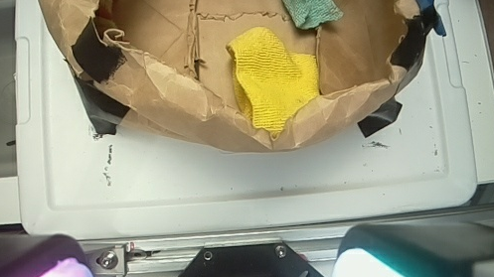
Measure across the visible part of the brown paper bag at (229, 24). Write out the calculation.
Real size ~ 21.4 cm
Edge pixels: (47, 24), (419, 24)
Apparent size = 419 - 47 = 372 px
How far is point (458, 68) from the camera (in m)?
0.279
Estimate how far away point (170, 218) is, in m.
0.278
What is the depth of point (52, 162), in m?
0.289
